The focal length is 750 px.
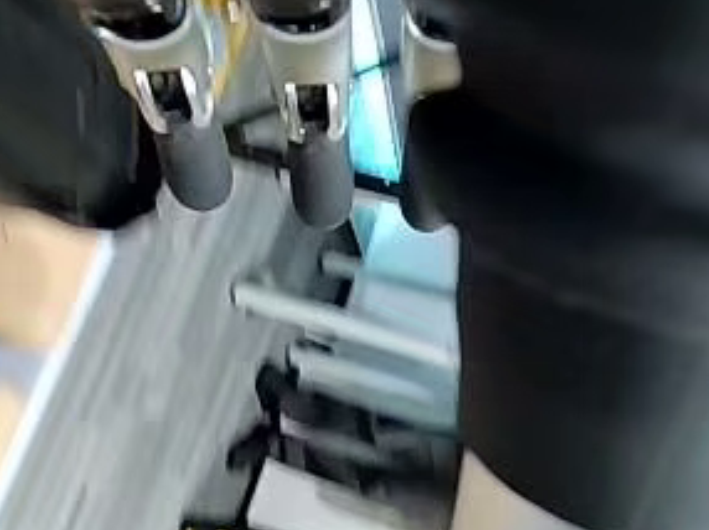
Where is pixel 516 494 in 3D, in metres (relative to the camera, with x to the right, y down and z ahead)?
(0.017, 0.025, 0.077)

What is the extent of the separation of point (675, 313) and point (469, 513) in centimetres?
3.9

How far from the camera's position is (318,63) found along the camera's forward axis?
6.09 inches

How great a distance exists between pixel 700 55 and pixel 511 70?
1.5cm

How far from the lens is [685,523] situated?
0.070 metres

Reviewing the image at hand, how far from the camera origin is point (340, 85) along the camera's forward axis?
163 mm

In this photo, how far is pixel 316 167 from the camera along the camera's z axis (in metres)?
0.185

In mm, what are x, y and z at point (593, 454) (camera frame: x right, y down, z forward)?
(23, 18, 69)

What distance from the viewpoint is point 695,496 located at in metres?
0.068

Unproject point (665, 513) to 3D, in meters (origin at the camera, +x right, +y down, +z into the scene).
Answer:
(0.031, 0.025, 0.070)

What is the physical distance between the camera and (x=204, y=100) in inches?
6.59

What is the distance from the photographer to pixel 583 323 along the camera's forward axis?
6.3cm

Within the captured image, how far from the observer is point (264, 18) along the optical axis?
14.4 cm

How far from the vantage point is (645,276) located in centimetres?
5.7
